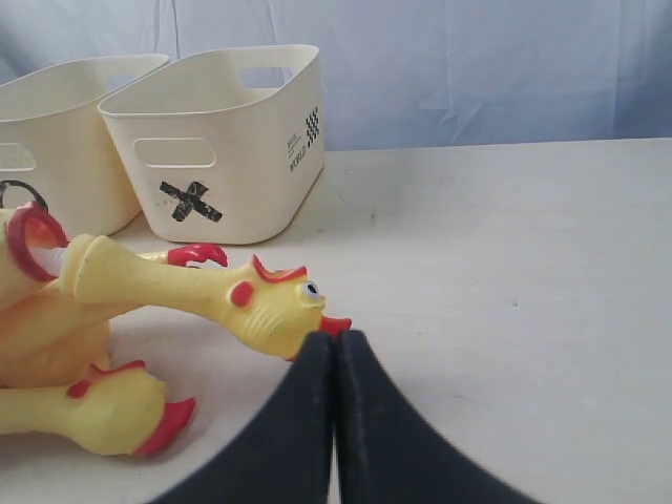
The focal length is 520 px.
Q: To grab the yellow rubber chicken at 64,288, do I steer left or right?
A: left
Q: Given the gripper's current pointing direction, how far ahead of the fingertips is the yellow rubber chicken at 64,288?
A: 16.7 centimeters
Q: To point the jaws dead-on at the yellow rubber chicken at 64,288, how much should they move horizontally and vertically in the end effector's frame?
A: left: 15.1 centimeters, down: 6.3 centimeters
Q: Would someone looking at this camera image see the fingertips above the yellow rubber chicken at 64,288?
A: no
